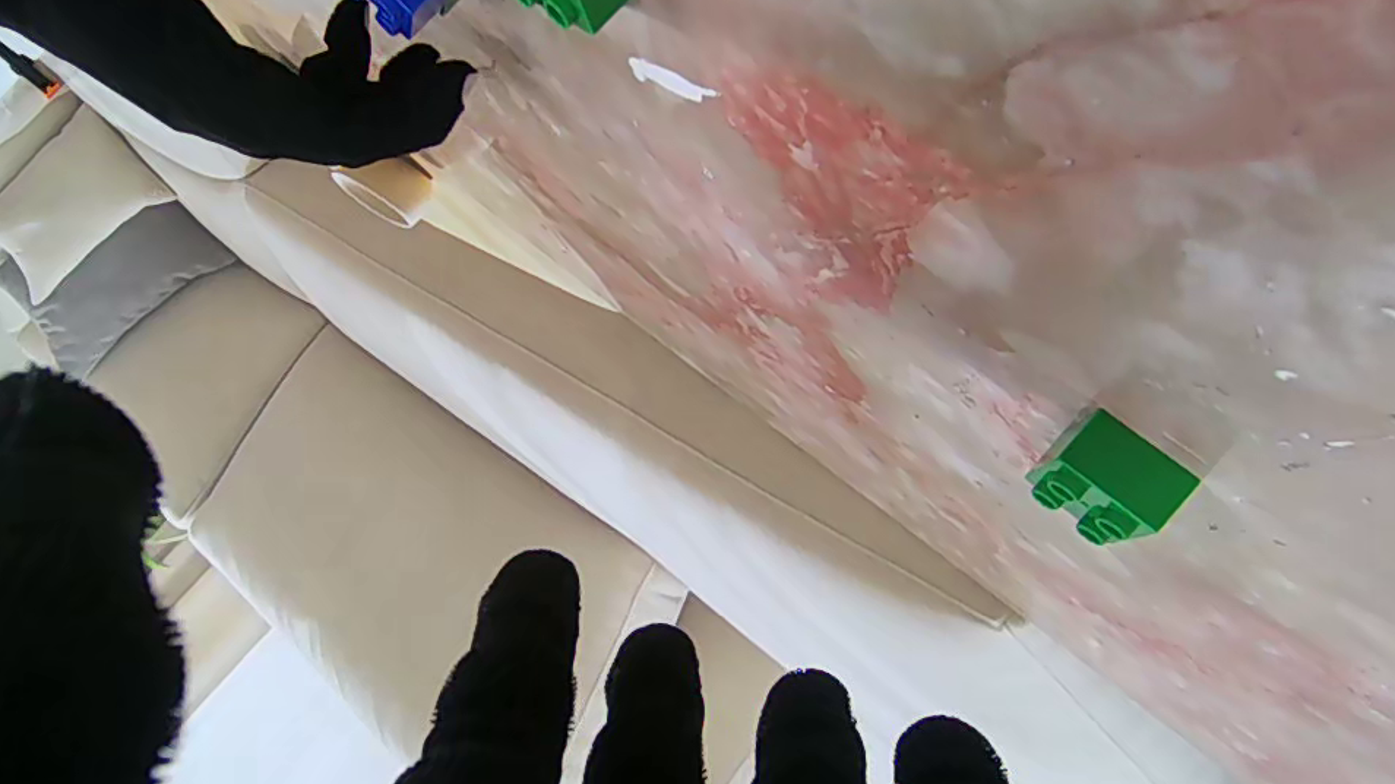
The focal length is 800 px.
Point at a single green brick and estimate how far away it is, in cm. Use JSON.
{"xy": [1114, 477], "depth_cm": 21.9}
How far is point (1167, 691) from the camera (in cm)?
39.2
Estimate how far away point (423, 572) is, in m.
0.586
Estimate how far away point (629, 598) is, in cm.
55.5
